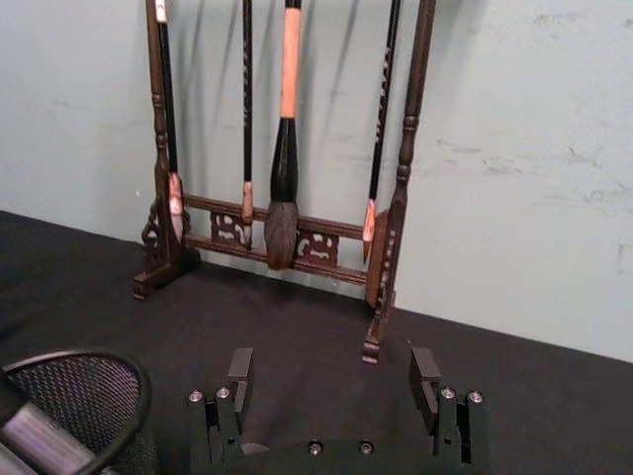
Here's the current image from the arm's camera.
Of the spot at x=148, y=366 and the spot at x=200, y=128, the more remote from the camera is the spot at x=200, y=128.
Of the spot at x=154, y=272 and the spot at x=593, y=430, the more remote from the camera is the spot at x=154, y=272.
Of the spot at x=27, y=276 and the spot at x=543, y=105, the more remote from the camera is the spot at x=27, y=276.
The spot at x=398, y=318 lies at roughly 408 millimetres from the camera.
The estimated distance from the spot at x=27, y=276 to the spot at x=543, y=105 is 558 millimetres.
